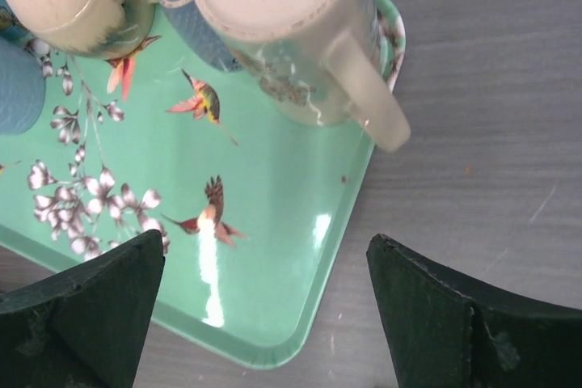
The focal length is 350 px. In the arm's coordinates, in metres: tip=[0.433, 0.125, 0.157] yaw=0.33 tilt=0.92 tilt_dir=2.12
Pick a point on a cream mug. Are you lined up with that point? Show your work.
Cream mug: at (302, 44)
Going straight down, the gripper lands at: (314, 222)
Offset right in the picture ≈ 0.018 m, ignoring height (the point only appears left of the landing spot because of the viewpoint)
Offset up in the picture ≈ 0.083 m
Picture right, in the arm's axes = (cos(yaw), sin(yaw)) = (cos(0.33), sin(0.33)) = (0.946, 0.324)
Picture up, in the arm's axes = (-sin(yaw), cos(yaw)) = (-0.324, 0.946)
Move = offset right * picture right + offset up * picture up = 0.018 * (0.946, 0.324) + 0.083 * (-0.324, 0.946) = (-0.010, 0.084) m
New position = tip + move = (0.433, 0.125) + (-0.010, 0.084) = (0.423, 0.209) m
Distance to move = sqrt((-0.010)^2 + 0.084^2) = 0.085 m
Lined up (within 0.02 m)? 0.085 >= 0.02, so no
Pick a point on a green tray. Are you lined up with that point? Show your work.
Green tray: at (86, 191)
Going straight down, the gripper lands at: (314, 222)
Offset right in the picture ≈ -0.224 m
Offset up in the picture ≈ 0.027 m
Picture right, in the arm's axes = (cos(yaw), sin(yaw)) = (cos(0.33), sin(0.33)) = (0.946, 0.324)
Picture up, in the arm's axes = (-sin(yaw), cos(yaw)) = (-0.324, 0.946)
Move = offset right * picture right + offset up * picture up = -0.224 * (0.946, 0.324) + 0.027 * (-0.324, 0.946) = (-0.221, -0.047) m
New position = tip + move = (0.433, 0.125) + (-0.221, -0.047) = (0.212, 0.078) m
Distance to move = sqrt((-0.221)^2 + (-0.047)^2) = 0.226 m
Lined up (within 0.02 m)? 0.226 >= 0.02, so no
